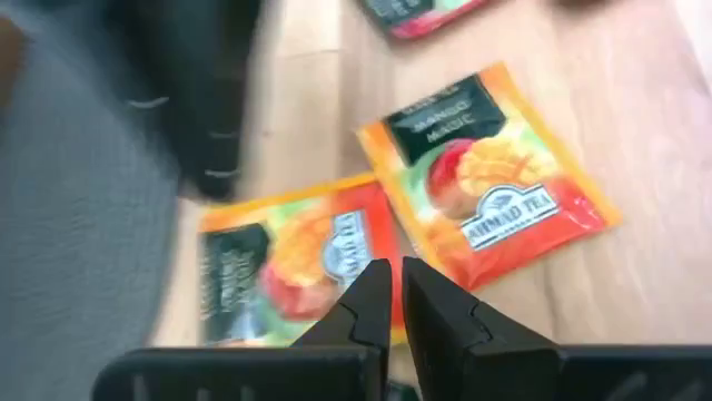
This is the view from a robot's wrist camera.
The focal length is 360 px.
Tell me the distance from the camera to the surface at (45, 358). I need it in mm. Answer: 139 millimeters
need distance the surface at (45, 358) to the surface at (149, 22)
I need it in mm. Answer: 141 millimeters
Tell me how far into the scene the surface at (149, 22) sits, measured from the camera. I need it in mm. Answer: 76 millimeters
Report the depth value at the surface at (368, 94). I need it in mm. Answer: 157 millimeters
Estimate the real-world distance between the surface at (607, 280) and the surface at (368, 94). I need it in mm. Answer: 113 millimeters
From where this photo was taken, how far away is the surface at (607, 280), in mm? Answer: 115 millimeters
